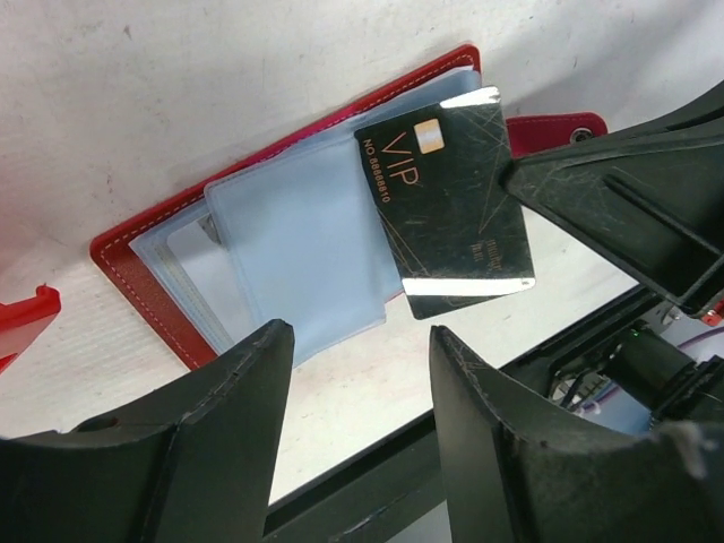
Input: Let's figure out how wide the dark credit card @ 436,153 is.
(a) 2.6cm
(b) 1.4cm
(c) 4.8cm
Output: c
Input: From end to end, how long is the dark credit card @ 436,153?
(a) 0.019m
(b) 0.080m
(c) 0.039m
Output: b
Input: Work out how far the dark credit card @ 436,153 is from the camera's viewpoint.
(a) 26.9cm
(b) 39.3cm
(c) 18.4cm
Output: c
